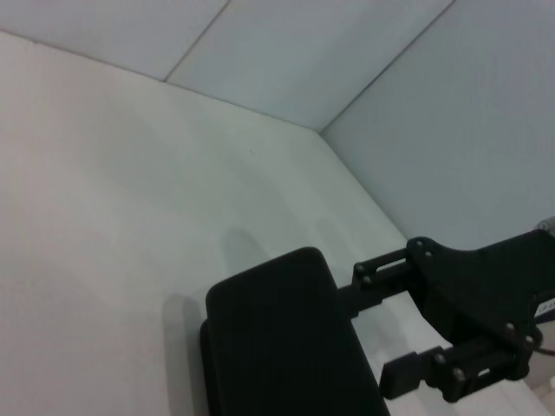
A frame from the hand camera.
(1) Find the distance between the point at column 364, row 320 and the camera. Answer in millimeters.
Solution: 472 millimeters
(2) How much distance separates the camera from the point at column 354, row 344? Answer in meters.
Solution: 0.256 meters
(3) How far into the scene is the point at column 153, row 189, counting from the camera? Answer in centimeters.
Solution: 35.9 centimeters
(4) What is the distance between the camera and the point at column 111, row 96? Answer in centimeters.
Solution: 40.2 centimeters
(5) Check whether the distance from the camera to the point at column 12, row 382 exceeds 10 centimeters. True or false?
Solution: true
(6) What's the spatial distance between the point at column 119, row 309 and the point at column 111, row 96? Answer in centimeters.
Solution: 20.2 centimeters
